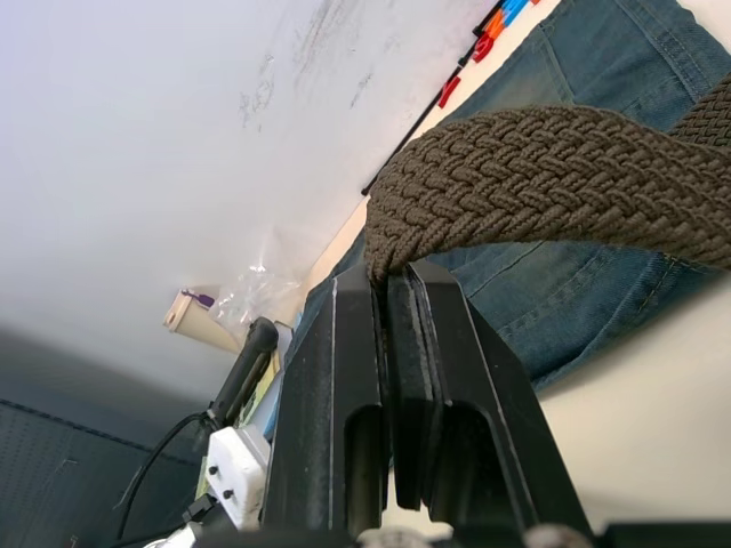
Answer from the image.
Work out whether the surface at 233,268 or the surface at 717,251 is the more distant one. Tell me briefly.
That would be the surface at 233,268.

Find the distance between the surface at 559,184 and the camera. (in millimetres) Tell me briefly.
Maybe 73 mm.

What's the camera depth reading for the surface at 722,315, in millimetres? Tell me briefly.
172 mm.

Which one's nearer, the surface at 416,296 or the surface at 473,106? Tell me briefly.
The surface at 416,296 is closer to the camera.

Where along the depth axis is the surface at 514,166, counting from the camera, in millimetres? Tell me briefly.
Roughly 74 mm from the viewpoint.

